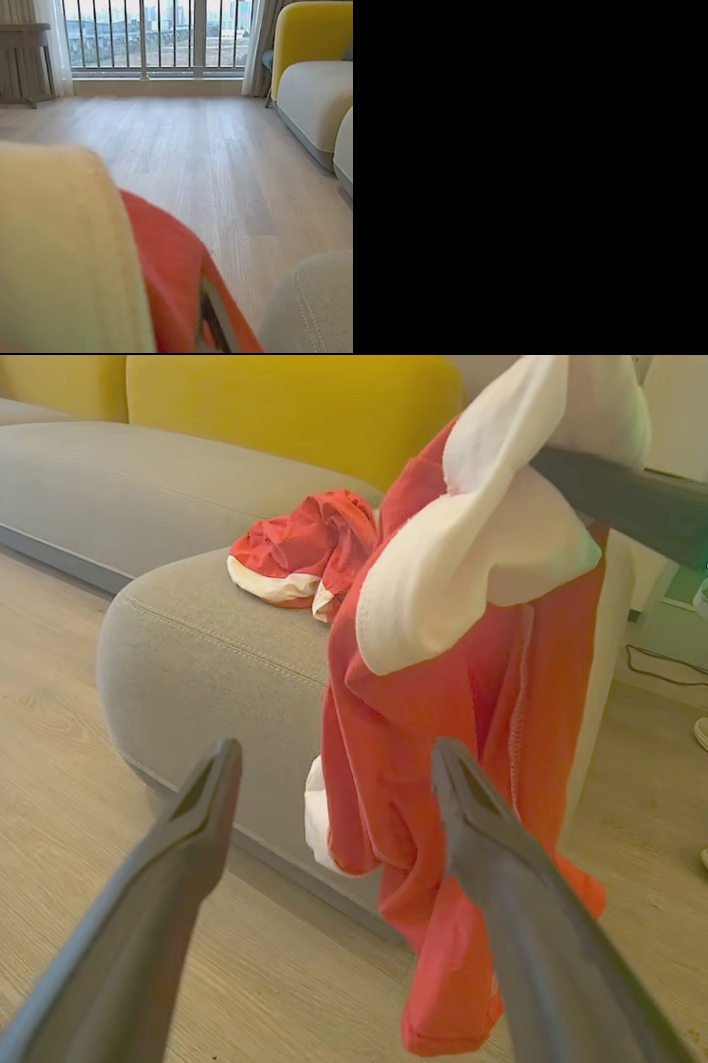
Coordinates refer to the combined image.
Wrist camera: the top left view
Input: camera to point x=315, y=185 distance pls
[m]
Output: The depth is 1.831 meters.
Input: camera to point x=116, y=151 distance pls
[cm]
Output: 235.7 centimeters from the camera.
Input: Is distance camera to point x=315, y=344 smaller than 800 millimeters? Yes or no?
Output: yes
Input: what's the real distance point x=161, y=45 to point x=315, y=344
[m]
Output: About 3.933 meters apart.
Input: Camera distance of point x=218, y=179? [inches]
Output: 75.9 inches from the camera.
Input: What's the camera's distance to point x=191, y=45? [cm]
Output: Maybe 412.2 centimeters.
